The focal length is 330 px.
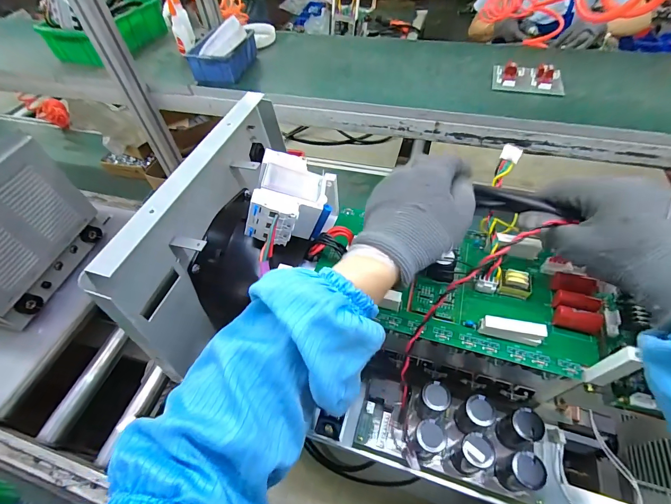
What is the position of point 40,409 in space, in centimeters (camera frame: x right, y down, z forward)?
(-68.0, 36.3, 76.6)

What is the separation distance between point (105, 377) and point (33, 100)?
1.15 m

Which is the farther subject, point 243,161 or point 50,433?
point 50,433

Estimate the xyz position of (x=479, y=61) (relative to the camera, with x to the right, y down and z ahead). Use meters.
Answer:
(0.293, -0.386, 0.674)

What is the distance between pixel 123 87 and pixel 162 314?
0.57 m

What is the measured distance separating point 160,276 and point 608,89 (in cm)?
74.1

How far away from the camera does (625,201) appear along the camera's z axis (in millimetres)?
239

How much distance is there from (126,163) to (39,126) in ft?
2.21

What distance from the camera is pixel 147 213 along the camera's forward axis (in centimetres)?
28.1

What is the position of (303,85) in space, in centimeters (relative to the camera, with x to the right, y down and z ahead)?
(-6.6, -34.1, 68.1)

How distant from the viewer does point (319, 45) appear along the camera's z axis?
0.75 metres

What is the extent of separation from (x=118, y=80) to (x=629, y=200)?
815mm

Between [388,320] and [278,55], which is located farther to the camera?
[278,55]

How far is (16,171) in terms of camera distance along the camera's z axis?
0.66m

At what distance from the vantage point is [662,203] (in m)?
0.23

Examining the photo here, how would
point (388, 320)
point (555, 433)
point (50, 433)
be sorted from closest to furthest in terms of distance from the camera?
point (388, 320) → point (555, 433) → point (50, 433)

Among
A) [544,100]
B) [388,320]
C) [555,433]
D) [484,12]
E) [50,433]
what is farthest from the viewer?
[484,12]

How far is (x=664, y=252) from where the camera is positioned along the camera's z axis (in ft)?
0.72

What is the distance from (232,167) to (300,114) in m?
0.27

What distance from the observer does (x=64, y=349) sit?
2.600 feet

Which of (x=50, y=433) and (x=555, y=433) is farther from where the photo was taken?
(x=50, y=433)

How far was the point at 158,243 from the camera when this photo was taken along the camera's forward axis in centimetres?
30.2

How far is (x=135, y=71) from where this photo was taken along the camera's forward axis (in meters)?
0.67
